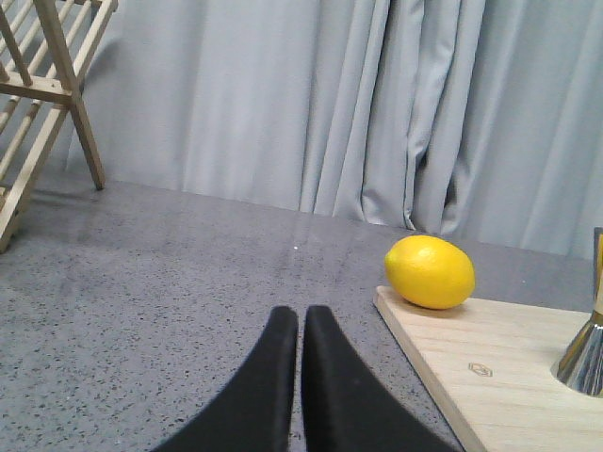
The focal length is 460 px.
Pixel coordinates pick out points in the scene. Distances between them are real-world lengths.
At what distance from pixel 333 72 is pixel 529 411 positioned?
577mm

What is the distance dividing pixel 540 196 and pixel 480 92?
217 millimetres

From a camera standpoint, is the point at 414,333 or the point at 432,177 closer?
the point at 414,333

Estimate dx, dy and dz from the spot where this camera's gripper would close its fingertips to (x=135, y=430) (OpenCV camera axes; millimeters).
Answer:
(-87, 84, 129)

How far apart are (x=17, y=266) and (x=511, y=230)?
2.513ft

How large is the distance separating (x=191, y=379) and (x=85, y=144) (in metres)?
0.398

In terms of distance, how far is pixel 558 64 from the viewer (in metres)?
0.784

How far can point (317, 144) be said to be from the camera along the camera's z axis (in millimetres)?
778

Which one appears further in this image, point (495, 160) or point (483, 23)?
point (495, 160)

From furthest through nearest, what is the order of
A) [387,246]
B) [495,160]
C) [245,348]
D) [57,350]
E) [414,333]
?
[495,160] → [387,246] → [414,333] → [245,348] → [57,350]

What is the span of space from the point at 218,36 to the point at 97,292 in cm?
49.0

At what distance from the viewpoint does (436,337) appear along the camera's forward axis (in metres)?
0.379

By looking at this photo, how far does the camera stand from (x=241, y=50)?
0.737 metres

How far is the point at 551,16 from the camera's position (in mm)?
774

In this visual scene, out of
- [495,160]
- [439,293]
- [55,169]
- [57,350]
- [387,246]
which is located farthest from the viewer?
[495,160]

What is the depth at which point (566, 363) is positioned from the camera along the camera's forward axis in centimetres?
35.0

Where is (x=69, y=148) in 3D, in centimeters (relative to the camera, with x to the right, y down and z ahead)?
(-36.3, -9.2, 73.0)

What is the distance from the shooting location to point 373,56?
0.719 metres

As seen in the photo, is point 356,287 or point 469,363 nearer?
point 469,363

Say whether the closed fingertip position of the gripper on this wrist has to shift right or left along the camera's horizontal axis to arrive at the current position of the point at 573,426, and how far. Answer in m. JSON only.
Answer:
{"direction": "right", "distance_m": 0.170}

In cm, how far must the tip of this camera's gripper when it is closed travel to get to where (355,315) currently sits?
32.4

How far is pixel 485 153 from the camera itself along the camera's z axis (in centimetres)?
78.9

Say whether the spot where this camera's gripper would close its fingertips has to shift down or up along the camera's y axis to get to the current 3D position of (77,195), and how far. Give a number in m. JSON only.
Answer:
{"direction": "up", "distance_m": 0.049}

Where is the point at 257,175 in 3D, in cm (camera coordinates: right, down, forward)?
(-7.4, -5.2, 77.0)

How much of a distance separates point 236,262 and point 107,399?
25.0cm

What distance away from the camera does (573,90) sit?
2.550 feet

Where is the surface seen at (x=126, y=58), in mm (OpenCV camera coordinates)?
(-262, -221, 699)
